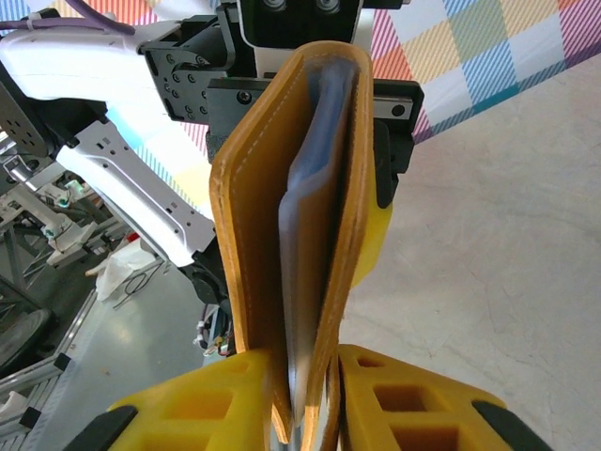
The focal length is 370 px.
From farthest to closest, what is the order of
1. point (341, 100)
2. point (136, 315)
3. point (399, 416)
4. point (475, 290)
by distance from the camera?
1. point (136, 315)
2. point (475, 290)
3. point (341, 100)
4. point (399, 416)

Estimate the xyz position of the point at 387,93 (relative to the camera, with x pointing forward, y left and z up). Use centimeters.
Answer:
(16.9, -4.2, 6.1)

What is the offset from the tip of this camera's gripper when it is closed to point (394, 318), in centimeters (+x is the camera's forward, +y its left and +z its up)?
(34.2, -11.5, -7.3)

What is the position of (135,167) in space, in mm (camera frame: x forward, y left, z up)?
(448, 196, 72)

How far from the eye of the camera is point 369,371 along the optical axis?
7.5cm

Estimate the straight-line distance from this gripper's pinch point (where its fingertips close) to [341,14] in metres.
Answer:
0.11

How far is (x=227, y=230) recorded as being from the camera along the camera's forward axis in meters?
0.07

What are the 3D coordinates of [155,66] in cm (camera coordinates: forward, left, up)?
(25.4, 9.8, 11.1)

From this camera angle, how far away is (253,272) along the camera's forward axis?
77mm

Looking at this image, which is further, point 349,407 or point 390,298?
point 390,298

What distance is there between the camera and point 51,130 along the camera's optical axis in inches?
15.13

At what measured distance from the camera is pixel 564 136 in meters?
0.51

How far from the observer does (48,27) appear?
323 mm

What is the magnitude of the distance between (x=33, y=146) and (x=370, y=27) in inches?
15.76

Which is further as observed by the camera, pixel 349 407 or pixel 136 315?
pixel 136 315

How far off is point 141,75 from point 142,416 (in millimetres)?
271

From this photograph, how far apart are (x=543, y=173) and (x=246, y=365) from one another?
21.16 inches

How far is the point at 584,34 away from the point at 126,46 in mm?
800

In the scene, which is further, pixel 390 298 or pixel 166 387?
pixel 390 298

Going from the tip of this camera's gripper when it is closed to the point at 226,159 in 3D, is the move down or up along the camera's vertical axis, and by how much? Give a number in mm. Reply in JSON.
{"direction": "up", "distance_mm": 47}

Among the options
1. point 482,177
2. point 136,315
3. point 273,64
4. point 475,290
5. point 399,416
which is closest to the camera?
point 399,416

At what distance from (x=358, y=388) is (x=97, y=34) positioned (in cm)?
33.3

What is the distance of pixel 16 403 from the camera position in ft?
2.22

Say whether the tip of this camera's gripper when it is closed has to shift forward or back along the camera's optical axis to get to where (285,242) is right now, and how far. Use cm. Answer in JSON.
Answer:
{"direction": "back", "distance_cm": 2.4}

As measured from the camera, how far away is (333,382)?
81 millimetres

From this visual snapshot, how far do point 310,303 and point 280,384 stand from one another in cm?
3.3

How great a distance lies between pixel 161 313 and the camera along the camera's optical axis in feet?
2.34
